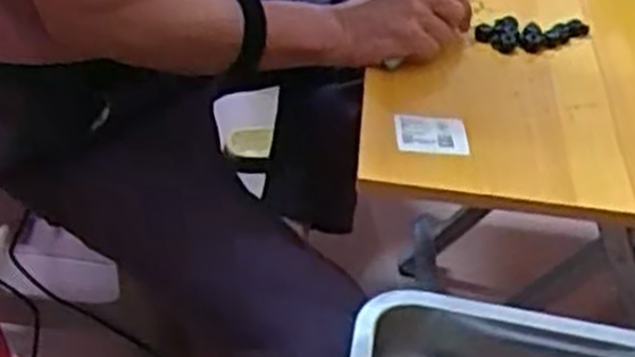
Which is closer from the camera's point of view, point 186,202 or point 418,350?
point 418,350

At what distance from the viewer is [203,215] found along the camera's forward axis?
850 millimetres

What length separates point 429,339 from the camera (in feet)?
1.81

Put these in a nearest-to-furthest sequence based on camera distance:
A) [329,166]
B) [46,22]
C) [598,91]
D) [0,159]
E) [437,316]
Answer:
[437,316] < [46,22] < [598,91] < [0,159] < [329,166]

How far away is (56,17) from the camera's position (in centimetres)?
73.1

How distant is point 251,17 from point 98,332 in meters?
0.51

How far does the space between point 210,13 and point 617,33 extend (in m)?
0.52

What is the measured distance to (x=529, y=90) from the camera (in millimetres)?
848

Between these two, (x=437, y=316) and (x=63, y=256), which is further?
(x=63, y=256)

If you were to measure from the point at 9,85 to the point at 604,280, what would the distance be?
2.160 feet

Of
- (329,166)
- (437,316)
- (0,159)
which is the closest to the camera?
(437,316)

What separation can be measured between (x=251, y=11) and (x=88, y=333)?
20.39 inches

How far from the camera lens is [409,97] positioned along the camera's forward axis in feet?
2.82

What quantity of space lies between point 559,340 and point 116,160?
49.4 cm

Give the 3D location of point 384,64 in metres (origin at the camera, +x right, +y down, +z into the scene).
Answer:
(0.061, -0.105, 0.842)

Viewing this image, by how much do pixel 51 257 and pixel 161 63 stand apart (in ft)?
2.03

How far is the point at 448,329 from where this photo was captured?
0.55 meters

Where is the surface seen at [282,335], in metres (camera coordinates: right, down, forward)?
(-0.031, 0.139, 0.783)

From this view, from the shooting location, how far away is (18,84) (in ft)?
2.90

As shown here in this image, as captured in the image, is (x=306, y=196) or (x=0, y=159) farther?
(x=306, y=196)

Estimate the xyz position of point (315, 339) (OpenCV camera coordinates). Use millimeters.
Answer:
(-2, 141, 778)

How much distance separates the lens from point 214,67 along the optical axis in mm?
794

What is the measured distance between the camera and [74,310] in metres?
1.09
